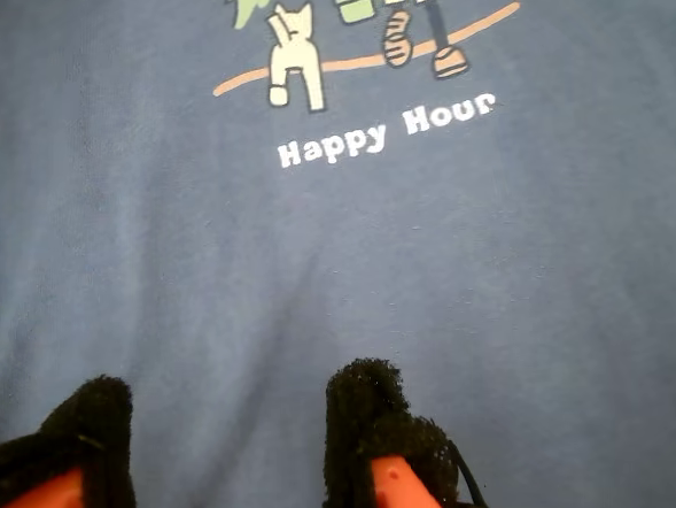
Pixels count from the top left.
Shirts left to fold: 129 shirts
[request] Does pixel (427, 495) appear closer to the camera than pixel (93, 213) in this picture?
[reply] Yes
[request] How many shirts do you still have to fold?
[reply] I still have 129 shirts to fold.
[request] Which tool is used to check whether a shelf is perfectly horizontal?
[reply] A spirit level
[request] In this picture, how far from the camera is the point at (430, 270)? In cm, please. A rough figure will do.
[reply] About 13 cm
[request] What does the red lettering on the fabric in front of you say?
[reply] The lettering is white; it says "Happy Hour".
[request] Work out how far pixel (15, 238) is from the camera's viewpoint. In cm, please. A rough figure will do.
[reply] About 14 cm
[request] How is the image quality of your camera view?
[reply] Somewhat soft, with muted lighting
[request] What's the straight distance from the point at (430, 270) over to pixel (427, 495)? In cm, please. A rough figure will do.
[reply] About 7 cm
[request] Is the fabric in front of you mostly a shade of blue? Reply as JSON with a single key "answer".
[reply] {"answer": "yes"}
